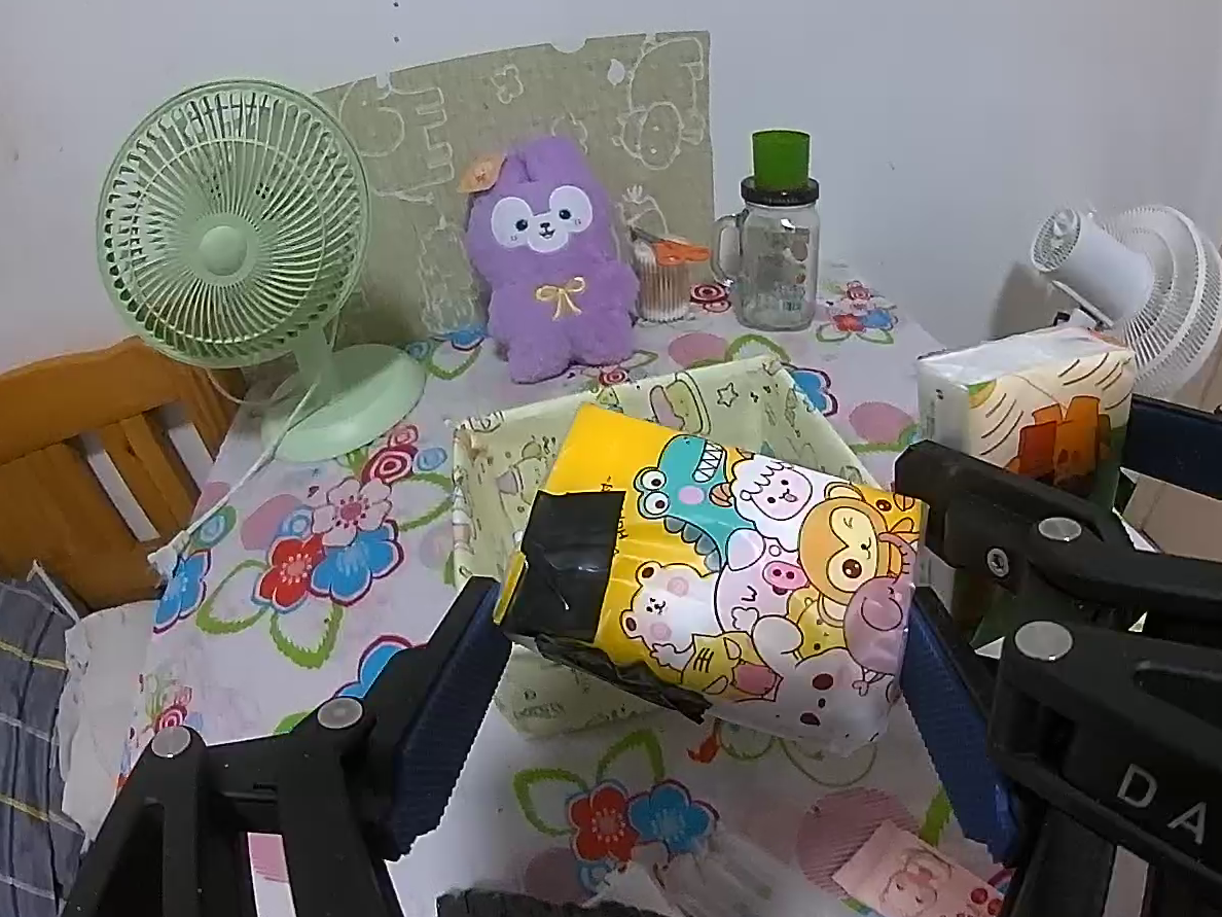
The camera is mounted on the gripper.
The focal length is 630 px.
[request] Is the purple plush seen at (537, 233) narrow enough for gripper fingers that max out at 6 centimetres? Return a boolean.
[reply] false
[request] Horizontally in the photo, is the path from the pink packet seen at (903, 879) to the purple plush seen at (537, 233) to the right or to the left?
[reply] left
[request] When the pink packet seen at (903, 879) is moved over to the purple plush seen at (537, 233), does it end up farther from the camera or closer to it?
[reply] farther
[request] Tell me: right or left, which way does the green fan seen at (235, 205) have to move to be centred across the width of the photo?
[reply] right
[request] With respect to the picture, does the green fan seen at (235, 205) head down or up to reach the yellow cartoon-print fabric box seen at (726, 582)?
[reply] down
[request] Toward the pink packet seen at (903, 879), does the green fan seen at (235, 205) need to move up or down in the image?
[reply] down
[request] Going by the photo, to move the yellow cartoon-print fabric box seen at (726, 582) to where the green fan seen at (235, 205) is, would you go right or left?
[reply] left
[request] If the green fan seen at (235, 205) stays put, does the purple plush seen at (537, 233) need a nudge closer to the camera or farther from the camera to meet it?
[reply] closer
